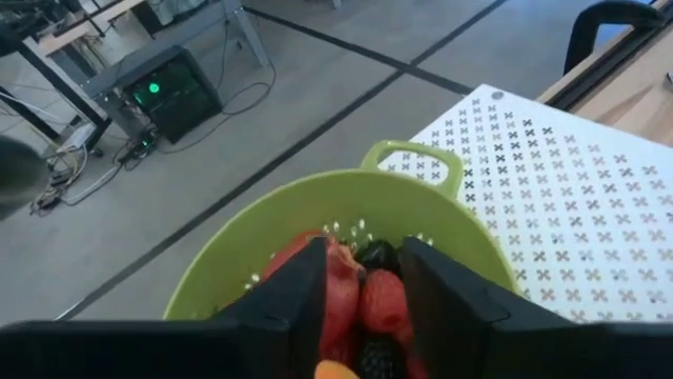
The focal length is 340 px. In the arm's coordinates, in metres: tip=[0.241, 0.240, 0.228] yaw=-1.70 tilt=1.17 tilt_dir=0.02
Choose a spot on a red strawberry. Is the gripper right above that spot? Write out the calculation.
Red strawberry: at (384, 314)
Where the gripper would land: (395, 305)
Offset right in the image ~ -0.005 m
Offset up in the image ~ -0.003 m
Image right, in the arm's axes = (cos(yaw), sin(yaw)) = (cos(-1.70), sin(-1.70)) = (-0.129, -0.992)
Image up, in the arm's axes = (-sin(yaw), cos(yaw)) = (0.992, -0.129)
Move = offset right * image right + offset up * image up = -0.005 * (-0.129, -0.992) + (-0.003) * (0.992, -0.129) = (-0.002, 0.005) m
Target = tip + move = (0.241, 0.240) + (-0.002, 0.005) = (0.239, 0.245) m
Distance to move = sqrt((-0.002)**2 + 0.005**2) = 0.005 m
Lined up (within 0.02 m)? 0.005 < 0.02, so yes
